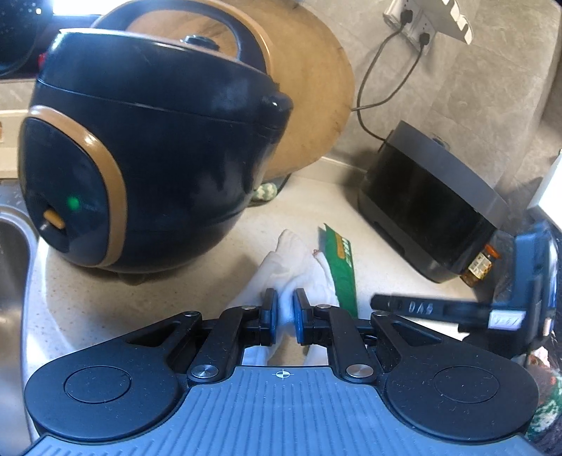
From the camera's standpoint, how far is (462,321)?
15.5cm

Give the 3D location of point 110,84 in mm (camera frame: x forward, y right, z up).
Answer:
(83, -76, 66)

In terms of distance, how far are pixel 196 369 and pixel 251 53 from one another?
178 mm

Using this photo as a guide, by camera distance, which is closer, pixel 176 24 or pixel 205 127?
pixel 205 127

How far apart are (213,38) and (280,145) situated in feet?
0.619

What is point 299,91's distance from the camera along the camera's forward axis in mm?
347

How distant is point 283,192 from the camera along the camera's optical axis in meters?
0.476

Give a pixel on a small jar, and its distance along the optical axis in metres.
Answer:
(481,263), 0.512 metres

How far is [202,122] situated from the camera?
12.0 centimetres

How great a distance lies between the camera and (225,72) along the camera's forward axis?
4.38 inches

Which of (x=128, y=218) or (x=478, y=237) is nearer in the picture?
(x=128, y=218)

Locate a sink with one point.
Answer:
(11, 263)

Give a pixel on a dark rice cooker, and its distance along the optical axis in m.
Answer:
(148, 168), 0.115 m

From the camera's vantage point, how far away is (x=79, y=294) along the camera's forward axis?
0.158m

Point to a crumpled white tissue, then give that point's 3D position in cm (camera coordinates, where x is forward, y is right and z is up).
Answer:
(295, 267), at (17.5, 0.8, -2.2)

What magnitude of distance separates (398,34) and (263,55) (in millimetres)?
536

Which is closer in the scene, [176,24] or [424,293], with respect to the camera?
[176,24]

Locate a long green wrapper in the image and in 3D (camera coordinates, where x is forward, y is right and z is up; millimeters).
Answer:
[342, 267], at (334, 78, -44)

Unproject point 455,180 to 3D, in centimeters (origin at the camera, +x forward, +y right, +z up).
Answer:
(38.3, 30.3, 9.4)

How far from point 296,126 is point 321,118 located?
0.146 ft

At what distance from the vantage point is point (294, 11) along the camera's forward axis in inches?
11.55

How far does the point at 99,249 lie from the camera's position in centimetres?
12.6
